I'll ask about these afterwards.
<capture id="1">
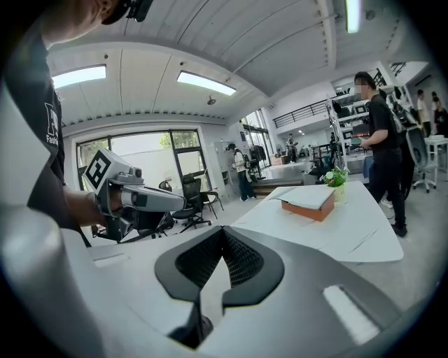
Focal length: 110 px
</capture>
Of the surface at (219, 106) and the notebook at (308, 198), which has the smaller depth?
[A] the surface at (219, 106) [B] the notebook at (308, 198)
B

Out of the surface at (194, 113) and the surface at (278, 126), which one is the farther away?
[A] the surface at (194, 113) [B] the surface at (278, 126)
B

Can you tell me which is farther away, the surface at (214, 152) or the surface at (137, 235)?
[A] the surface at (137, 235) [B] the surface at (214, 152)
B

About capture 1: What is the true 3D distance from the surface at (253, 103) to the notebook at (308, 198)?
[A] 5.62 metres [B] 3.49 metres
B

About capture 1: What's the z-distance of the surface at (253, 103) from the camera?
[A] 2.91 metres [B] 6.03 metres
A

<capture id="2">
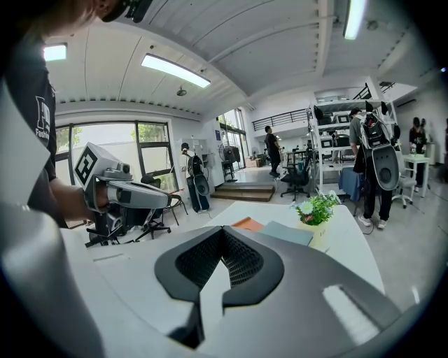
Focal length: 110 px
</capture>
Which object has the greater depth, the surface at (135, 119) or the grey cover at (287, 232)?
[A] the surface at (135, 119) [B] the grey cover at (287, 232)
A

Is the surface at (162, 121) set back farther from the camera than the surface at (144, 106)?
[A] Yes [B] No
A

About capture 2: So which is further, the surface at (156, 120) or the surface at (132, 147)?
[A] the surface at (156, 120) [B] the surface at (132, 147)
A

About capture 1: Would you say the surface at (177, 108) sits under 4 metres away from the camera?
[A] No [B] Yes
B

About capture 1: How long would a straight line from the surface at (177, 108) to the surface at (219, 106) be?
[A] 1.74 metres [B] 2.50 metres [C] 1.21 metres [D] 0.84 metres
C

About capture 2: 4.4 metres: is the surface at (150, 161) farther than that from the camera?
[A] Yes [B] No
B

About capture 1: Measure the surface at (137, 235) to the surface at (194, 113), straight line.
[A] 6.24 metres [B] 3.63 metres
B

